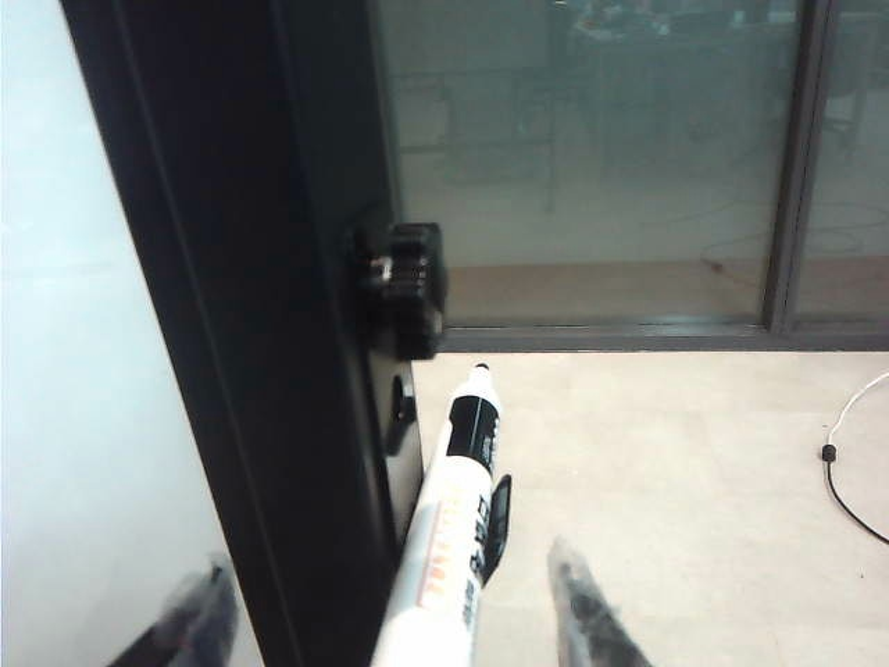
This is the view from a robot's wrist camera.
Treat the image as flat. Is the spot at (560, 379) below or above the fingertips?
The spot at (560, 379) appears above the fingertips in the image.

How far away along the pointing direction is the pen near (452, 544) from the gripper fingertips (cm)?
Looks like 1.3 cm.

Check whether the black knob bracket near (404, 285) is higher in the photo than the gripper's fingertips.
Yes.

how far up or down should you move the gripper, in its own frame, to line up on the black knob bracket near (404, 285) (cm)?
I'd say 3.8 cm up.

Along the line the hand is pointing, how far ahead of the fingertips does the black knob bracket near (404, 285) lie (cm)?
2.3 cm.

